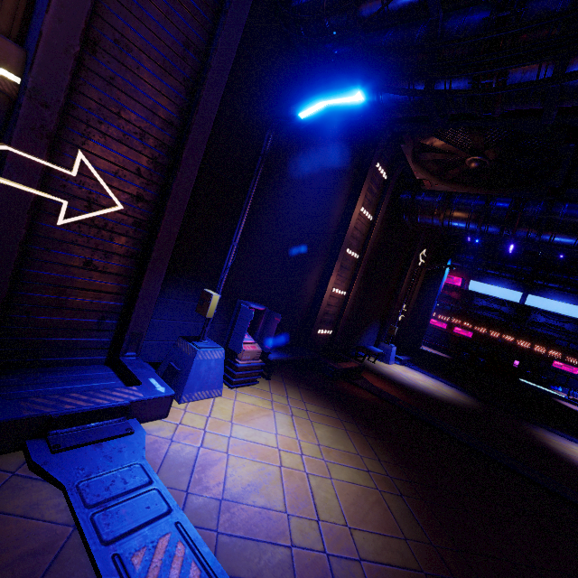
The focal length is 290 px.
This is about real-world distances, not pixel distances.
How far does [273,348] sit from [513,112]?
860cm

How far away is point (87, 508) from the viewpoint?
9.62 ft

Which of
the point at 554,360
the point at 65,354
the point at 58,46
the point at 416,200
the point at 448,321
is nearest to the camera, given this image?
the point at 58,46

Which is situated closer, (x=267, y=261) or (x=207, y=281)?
(x=207, y=281)

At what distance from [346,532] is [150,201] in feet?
19.7

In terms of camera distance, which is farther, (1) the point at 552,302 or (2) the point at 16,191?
(1) the point at 552,302

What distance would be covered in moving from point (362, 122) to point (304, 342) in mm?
8035

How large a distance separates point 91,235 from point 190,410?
11.4 ft

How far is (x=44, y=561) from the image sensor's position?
2459 mm

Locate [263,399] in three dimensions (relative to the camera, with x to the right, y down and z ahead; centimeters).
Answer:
(-60, 259, 676)

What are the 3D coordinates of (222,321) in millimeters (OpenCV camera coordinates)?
(-1783, 885, 7762)

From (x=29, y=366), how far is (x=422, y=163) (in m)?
12.7

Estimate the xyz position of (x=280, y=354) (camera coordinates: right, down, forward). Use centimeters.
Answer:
(-24, 185, 818)

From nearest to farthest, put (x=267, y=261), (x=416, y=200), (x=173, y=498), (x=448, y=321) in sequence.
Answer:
(x=173, y=498) → (x=267, y=261) → (x=416, y=200) → (x=448, y=321)

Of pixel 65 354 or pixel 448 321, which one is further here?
pixel 448 321

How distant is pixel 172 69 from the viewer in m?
4.94

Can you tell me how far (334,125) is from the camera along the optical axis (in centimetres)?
849

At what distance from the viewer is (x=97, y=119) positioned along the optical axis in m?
4.36

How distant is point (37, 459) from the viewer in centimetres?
322

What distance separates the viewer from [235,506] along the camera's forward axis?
11.9 feet

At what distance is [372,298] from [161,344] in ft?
37.9

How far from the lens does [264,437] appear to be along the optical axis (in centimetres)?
529

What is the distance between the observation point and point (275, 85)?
681 centimetres
